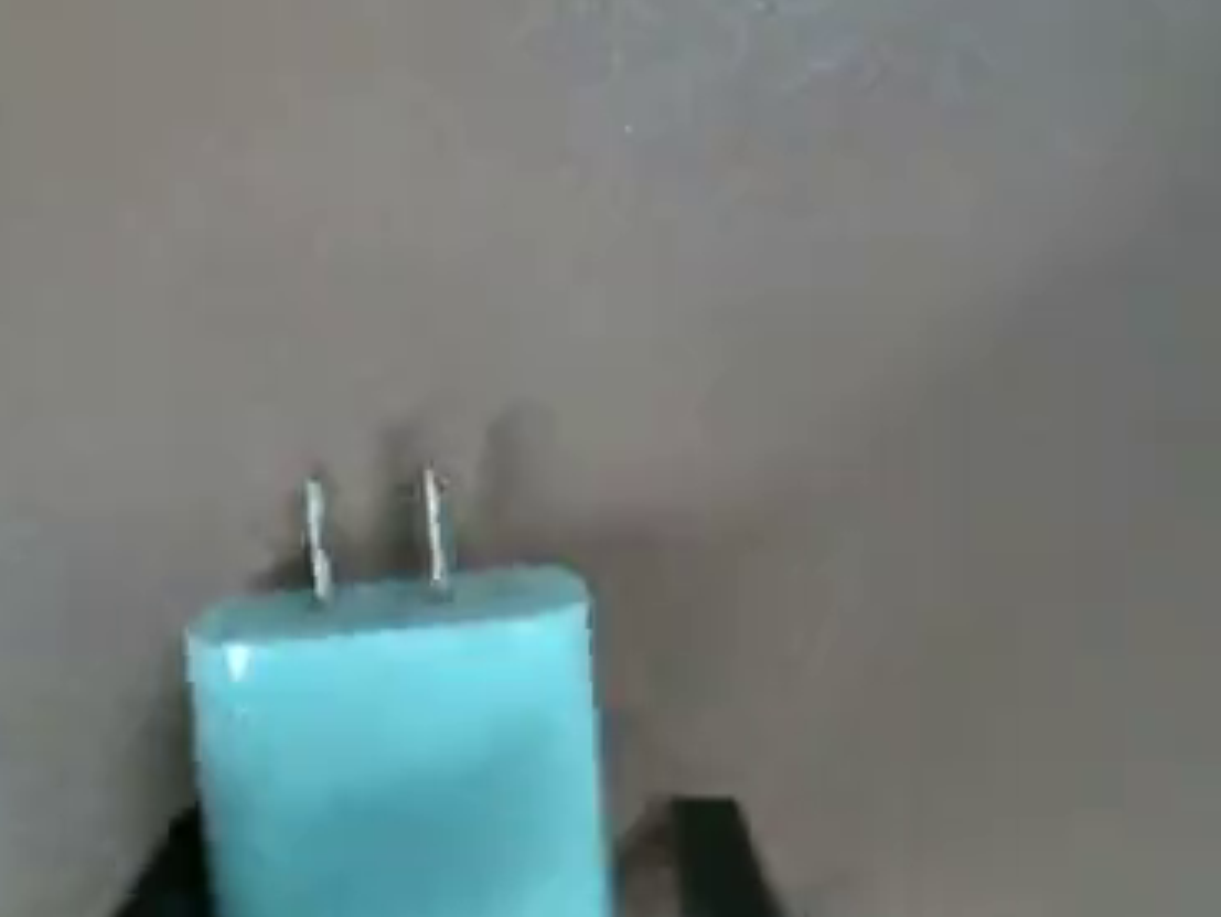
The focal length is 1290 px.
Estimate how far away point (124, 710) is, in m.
0.15
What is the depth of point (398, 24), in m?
0.15
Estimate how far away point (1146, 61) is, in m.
0.16
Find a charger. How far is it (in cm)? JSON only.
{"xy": [395, 729], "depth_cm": 12.8}
